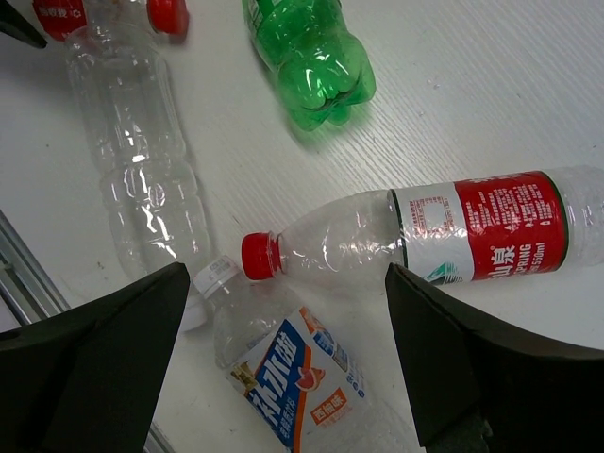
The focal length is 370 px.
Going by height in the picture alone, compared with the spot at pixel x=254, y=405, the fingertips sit higher.
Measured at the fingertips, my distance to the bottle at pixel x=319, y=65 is 14 cm.
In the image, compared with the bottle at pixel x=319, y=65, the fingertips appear lower.
